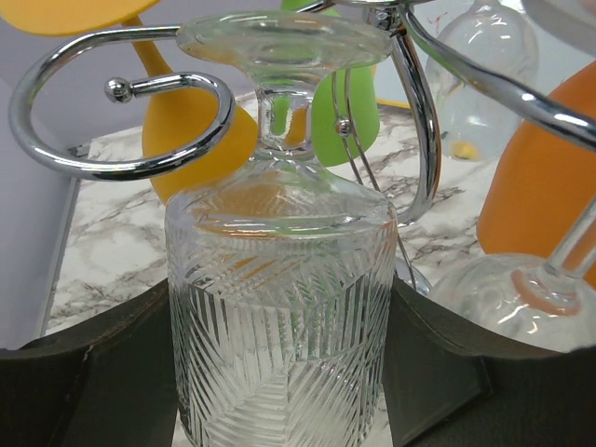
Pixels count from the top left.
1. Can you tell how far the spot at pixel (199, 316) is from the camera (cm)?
About 9.5 centimetres.
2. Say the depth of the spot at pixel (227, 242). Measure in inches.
I'd estimate 3.5 inches.
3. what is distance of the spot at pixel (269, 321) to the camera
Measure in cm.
9.2 centimetres from the camera.
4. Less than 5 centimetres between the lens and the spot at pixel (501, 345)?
No.
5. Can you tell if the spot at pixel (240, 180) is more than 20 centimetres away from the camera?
No.
